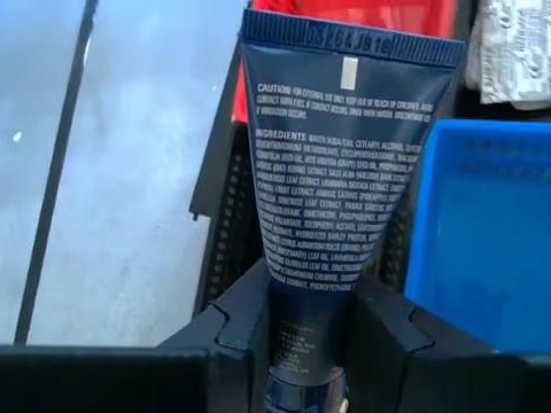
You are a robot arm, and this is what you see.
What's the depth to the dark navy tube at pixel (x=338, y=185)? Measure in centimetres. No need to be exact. 7 cm.
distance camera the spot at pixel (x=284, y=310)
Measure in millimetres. 83 mm.
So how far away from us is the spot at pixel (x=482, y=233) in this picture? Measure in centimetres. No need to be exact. 22 cm.
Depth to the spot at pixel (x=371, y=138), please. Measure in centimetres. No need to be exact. 7 cm.
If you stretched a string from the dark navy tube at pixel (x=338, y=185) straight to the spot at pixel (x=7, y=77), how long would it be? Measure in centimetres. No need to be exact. 212 cm.
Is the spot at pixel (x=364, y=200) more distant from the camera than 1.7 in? Yes.
